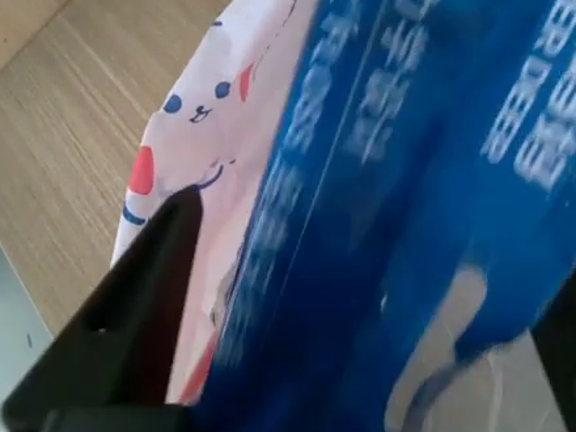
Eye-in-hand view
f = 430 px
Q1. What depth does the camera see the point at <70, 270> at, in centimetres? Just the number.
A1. 25.1

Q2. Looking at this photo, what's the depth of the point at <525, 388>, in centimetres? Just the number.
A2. 15.1

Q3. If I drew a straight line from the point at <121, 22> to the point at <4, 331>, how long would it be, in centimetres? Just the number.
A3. 121.1

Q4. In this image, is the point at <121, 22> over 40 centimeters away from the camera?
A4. No

